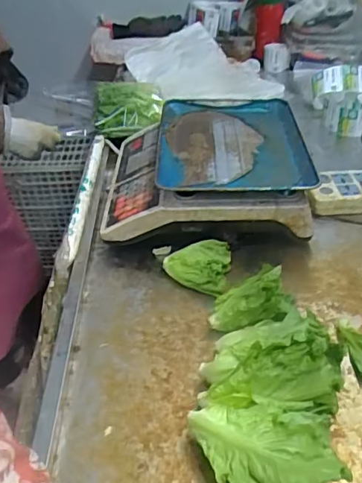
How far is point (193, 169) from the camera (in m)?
0.783
